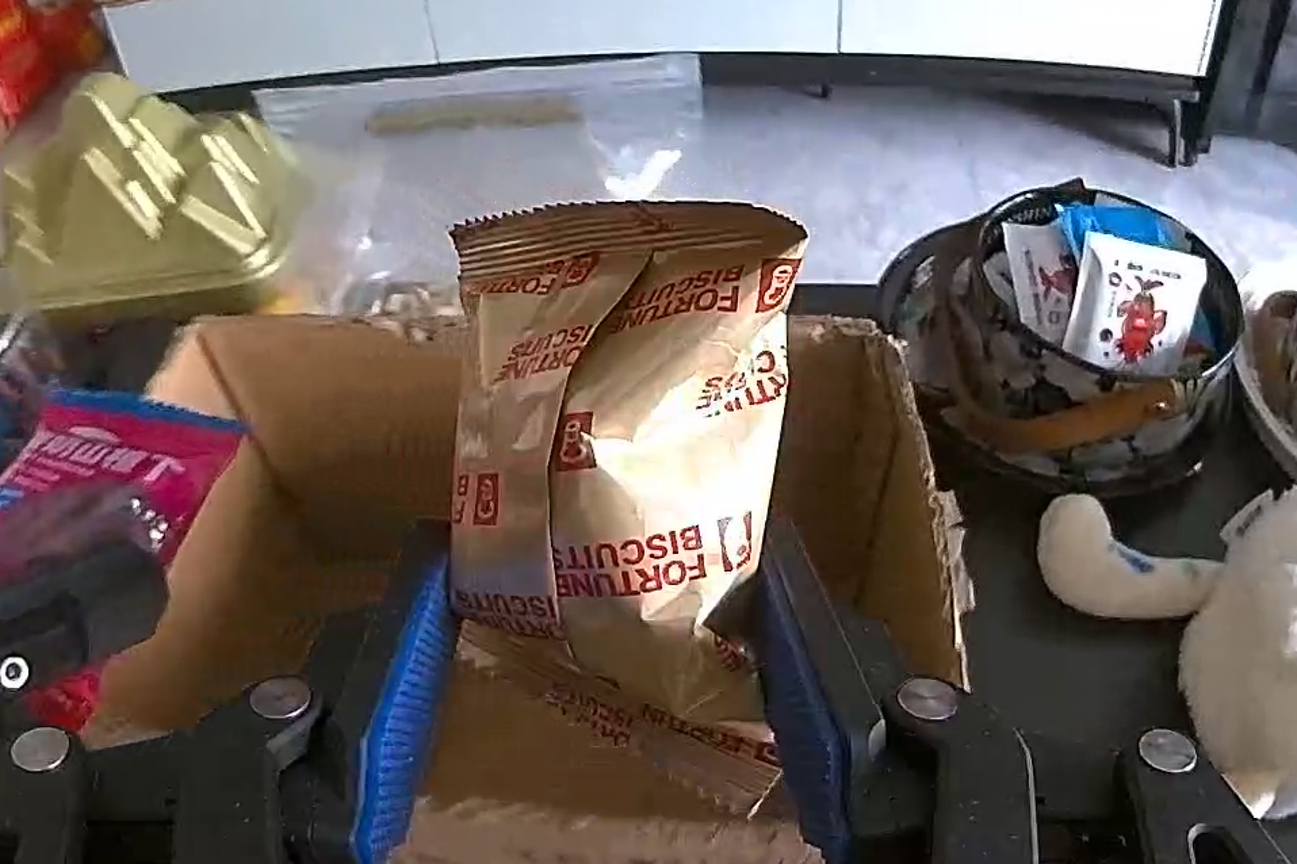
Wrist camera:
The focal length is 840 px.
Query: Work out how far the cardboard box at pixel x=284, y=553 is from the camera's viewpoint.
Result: 32.2 centimeters
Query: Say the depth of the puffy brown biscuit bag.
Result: 10.0 centimeters
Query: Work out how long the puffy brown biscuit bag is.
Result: 6.6 centimeters
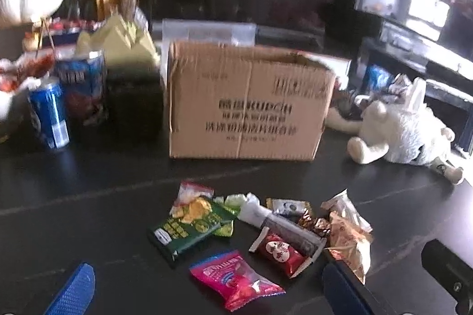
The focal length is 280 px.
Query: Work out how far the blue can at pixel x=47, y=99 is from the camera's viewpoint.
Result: 35.4 centimeters
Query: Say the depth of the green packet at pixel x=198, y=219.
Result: 29.9 centimeters
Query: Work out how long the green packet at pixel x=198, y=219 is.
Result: 8.6 centimeters
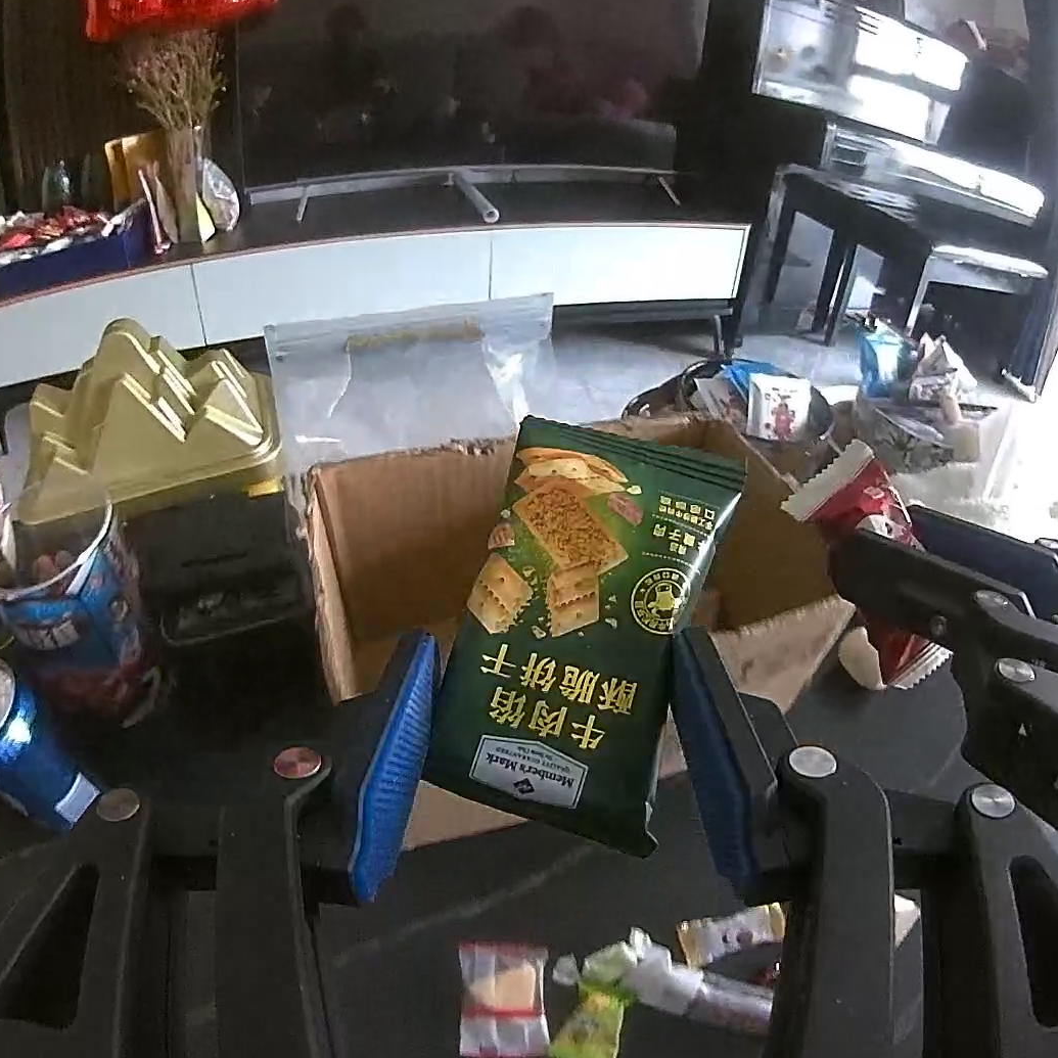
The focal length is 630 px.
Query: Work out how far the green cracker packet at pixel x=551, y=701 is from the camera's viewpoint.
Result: 11.3 centimeters
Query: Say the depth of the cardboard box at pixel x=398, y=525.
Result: 33.2 centimeters
